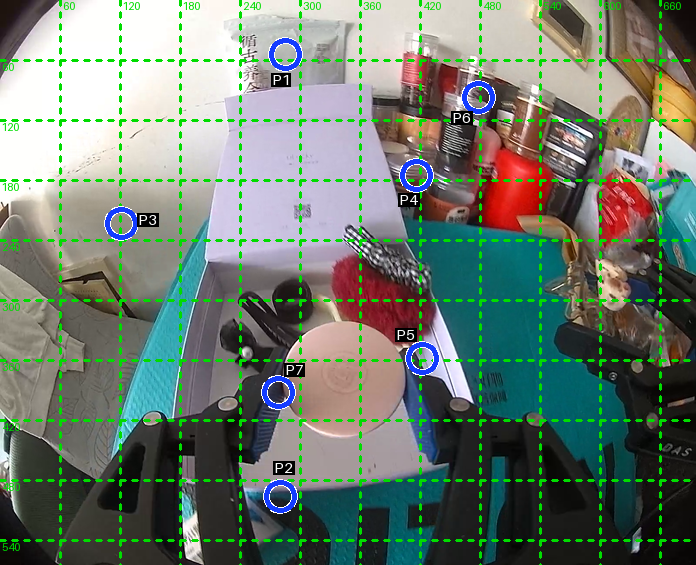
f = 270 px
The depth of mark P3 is 47 centimetres.
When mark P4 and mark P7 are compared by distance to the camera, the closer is mark P7.
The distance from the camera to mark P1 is 31 centimetres.
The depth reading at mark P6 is 30 centimetres.
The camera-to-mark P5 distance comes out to 25 centimetres.
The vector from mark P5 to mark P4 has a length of 23 centimetres.
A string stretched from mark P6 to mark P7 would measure 44 centimetres.
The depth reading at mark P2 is 16 centimetres.
